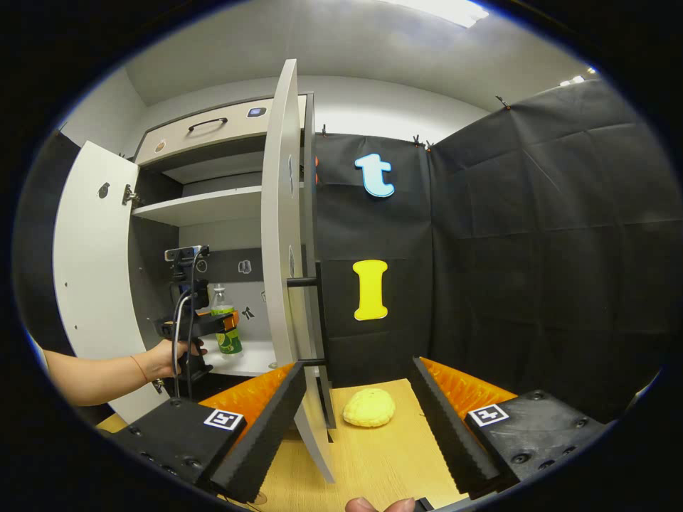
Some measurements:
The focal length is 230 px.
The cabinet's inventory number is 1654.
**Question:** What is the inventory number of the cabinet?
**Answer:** The cabinet's inventory number is 1654.

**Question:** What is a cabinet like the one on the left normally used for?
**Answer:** It is normally used for storing things.

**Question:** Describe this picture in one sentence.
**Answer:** A fisheye view from a gripper shows an open cabinet on the left with a person's hand holding a device near a green bottle, a yellow lumpy object on a wooden surface, and black sheets hung behind with a blue letter t and a yellow letter I on them.

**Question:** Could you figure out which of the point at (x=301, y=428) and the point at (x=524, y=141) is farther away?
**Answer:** The point at (x=524, y=141)

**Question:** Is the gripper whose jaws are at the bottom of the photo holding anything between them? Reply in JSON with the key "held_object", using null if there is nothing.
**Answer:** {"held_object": null}

